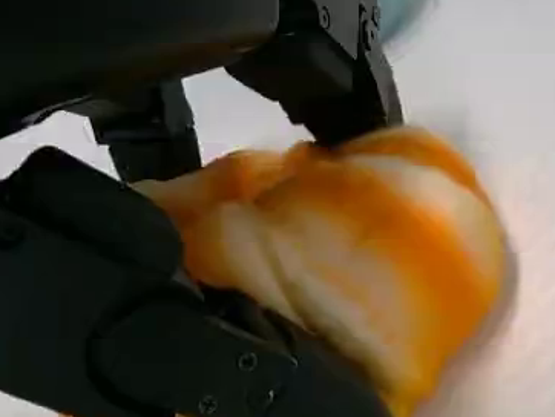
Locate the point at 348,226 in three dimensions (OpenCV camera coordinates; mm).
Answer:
(13, 3, 112)

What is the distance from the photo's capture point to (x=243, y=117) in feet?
0.814

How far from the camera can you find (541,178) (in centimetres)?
14.2

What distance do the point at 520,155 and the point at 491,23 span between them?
64 millimetres

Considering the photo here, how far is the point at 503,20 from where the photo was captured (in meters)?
0.190

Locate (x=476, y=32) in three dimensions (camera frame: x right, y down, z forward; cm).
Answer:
(6.5, -5.8, 19.4)

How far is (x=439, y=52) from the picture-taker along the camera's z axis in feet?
0.650

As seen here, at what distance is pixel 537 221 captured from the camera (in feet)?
0.443

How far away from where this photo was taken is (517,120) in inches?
6.24

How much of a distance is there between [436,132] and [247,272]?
0.091 m

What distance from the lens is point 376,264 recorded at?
112 millimetres

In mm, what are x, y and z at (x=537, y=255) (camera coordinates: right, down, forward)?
(56, 10, 130)

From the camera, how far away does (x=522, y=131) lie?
155mm

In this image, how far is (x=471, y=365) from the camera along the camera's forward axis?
0.124 meters
